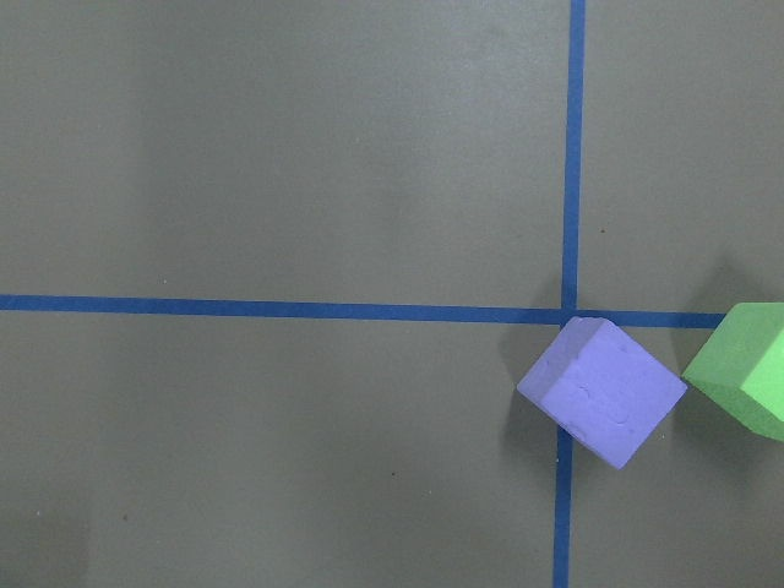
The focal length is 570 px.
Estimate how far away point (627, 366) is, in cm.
30.8
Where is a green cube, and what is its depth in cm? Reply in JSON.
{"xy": [739, 366], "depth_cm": 32.0}
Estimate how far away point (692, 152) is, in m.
0.37
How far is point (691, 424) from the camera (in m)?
0.37
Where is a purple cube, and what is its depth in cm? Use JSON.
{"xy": [594, 380], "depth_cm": 30.7}
